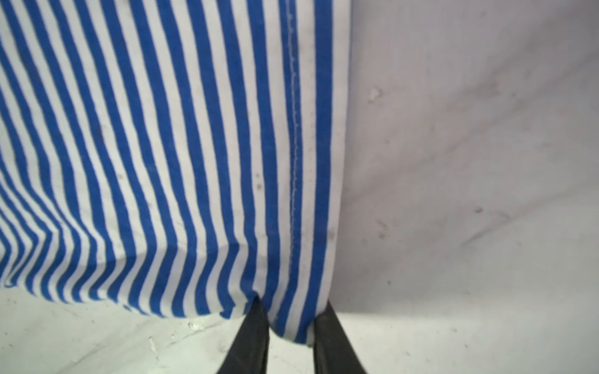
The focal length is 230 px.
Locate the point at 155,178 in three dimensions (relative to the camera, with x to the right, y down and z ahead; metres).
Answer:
(-0.053, -0.003, 0.083)

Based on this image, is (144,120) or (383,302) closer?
(144,120)

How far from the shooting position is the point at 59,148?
81 millimetres

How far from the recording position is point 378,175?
0.254 ft

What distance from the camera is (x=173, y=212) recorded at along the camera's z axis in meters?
0.088

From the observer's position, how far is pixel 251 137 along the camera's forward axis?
0.242ft

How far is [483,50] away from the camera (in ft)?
0.203

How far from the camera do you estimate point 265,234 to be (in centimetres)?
8.7

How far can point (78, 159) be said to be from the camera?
8.3cm

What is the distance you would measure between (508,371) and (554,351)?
0.018 metres

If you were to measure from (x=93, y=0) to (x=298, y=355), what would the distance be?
0.149m

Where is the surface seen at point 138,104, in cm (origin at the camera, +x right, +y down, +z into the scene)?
(-5.3, -2.6, 7.3)

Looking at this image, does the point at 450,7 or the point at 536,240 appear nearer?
the point at 450,7

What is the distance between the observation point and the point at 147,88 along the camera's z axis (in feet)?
0.232

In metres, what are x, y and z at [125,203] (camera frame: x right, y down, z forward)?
(-0.069, 0.006, 0.088)

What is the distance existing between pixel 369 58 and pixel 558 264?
0.294 ft

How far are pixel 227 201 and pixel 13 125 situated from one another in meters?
0.084

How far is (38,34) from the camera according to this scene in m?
0.067

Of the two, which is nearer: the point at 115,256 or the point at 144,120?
the point at 144,120

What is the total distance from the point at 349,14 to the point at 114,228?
0.112 meters

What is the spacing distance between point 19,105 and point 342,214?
4.77 inches
